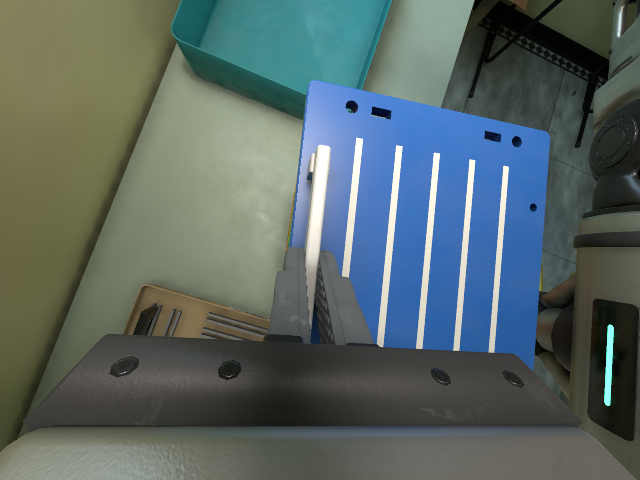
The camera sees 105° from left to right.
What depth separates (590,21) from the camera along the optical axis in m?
1.44

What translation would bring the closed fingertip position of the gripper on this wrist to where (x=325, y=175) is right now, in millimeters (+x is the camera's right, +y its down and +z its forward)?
(10, -51, -14)

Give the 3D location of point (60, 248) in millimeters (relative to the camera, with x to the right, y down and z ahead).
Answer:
(-464, 15, 436)

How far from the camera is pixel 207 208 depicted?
530mm

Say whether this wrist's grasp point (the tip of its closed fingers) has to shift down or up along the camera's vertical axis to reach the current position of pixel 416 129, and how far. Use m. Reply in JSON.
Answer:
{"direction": "up", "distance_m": 0.095}

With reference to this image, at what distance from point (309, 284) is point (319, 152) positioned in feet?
0.24

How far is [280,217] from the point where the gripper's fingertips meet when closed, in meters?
0.41

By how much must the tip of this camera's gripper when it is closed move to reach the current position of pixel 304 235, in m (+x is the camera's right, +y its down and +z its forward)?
(-0.003, -0.017, 0.011)

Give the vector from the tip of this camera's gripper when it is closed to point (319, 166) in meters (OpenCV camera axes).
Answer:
(0.007, -0.056, -0.015)

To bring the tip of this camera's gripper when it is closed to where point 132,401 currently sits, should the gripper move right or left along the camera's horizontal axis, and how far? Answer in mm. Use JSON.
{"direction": "left", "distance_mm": 27}

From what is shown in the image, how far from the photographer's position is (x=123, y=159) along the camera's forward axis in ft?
1.67

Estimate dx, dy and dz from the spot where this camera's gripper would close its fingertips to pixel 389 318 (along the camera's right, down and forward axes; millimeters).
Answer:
(56, 41, 20)

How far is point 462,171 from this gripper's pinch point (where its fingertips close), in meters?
0.14

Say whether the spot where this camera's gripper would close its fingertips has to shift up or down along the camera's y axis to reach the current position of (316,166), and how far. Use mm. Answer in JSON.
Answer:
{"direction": "up", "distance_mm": 56}

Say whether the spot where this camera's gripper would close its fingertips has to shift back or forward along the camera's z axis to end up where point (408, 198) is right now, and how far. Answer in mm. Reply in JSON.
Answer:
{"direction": "forward", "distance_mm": 24}

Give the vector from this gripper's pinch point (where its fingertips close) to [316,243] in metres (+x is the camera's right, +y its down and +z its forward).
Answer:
(0.005, -0.012, -0.016)

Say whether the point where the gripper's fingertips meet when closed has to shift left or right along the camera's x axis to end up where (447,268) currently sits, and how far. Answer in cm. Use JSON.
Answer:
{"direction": "right", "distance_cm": 10.1}

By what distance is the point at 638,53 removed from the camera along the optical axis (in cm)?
24.5
